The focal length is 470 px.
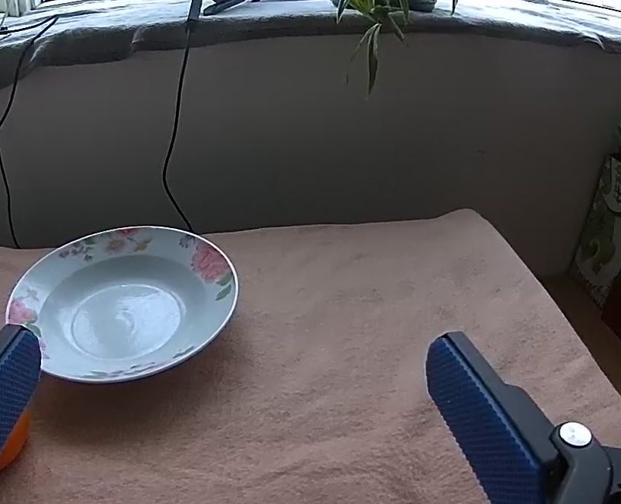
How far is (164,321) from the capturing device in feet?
1.117

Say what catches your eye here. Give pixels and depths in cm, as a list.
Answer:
- floral plate (134, 308): 35.0 cm
- pink cloth (300, 441): 26.7 cm

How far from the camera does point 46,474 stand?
22.4 centimetres

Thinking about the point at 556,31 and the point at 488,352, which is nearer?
the point at 488,352

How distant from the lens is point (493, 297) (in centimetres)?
37.8

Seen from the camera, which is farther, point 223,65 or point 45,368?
point 223,65

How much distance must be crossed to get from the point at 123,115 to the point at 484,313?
43.4 centimetres

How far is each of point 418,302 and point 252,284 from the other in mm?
139

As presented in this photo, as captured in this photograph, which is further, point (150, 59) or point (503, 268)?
point (150, 59)

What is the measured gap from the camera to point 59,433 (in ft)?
0.825

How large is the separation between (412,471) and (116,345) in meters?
0.221

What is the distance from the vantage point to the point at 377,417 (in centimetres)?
28.2

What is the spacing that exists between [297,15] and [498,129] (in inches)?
12.73

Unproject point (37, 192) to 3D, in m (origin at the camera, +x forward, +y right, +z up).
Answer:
(0.518, -0.344, 0.070)

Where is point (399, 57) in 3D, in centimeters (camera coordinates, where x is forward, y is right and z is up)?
(52.8, 11.6, 23.2)

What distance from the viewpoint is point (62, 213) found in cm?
53.9

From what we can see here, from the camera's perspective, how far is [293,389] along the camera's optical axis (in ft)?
0.988

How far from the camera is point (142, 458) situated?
247 mm
